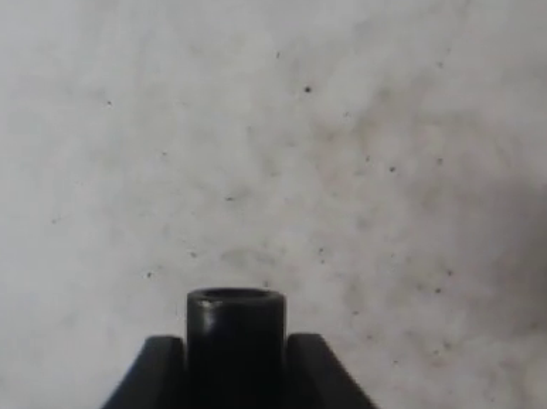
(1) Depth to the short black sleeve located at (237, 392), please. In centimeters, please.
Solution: 11.2cm
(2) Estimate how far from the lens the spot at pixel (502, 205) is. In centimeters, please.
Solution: 17.9cm
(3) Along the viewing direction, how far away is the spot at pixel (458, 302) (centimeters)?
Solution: 18.8cm
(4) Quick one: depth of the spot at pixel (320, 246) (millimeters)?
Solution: 208mm
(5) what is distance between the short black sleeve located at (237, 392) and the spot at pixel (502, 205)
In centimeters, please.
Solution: 9.7cm
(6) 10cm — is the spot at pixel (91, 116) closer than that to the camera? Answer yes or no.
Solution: no
